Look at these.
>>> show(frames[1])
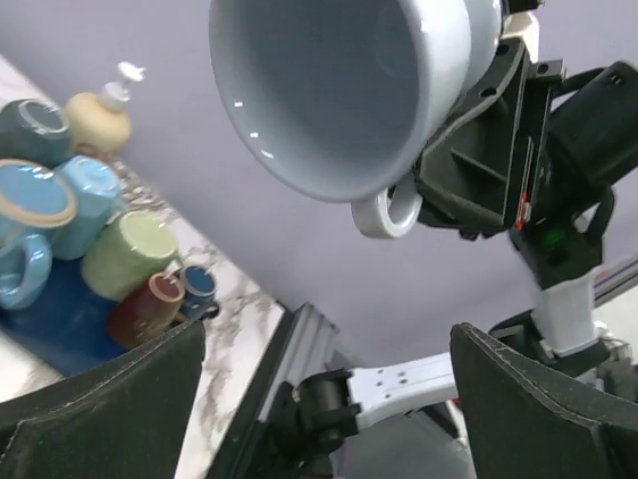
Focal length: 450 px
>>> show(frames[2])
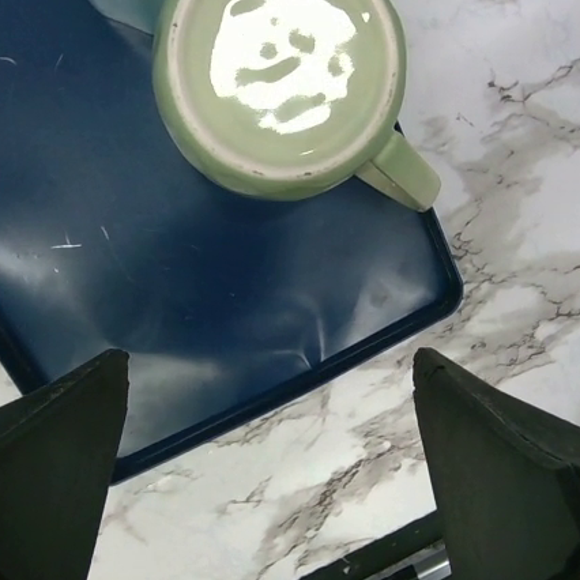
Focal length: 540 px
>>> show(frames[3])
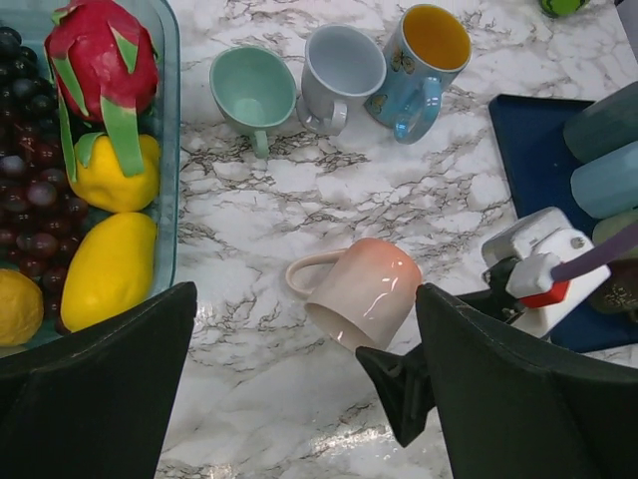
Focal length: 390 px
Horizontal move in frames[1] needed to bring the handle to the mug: right.
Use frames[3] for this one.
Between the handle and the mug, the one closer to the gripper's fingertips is the mug.
